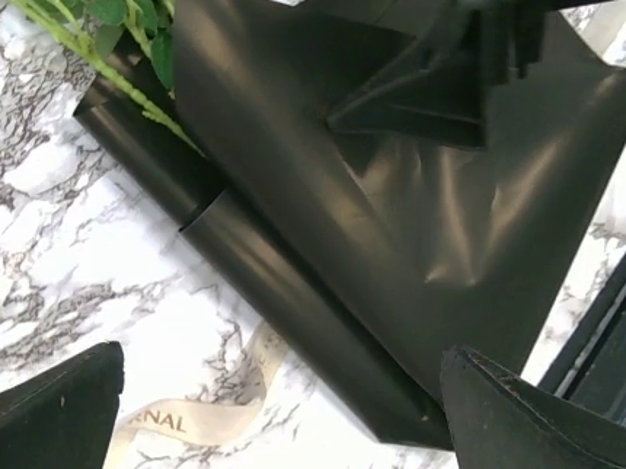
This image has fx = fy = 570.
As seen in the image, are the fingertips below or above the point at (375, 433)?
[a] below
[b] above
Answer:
b
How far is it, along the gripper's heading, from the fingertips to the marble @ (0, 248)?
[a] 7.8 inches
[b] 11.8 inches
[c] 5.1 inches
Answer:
c
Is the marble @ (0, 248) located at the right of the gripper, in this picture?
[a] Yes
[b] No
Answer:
b
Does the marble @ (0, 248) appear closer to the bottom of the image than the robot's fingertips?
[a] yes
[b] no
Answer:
b
